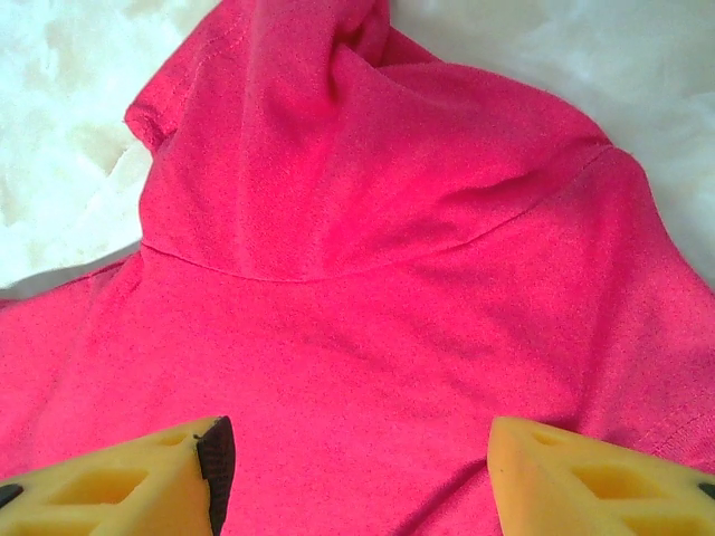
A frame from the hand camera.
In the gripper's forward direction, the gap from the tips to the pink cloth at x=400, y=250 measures 0.10 meters.
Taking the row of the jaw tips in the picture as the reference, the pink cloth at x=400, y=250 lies above it.
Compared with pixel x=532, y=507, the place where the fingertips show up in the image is higher.
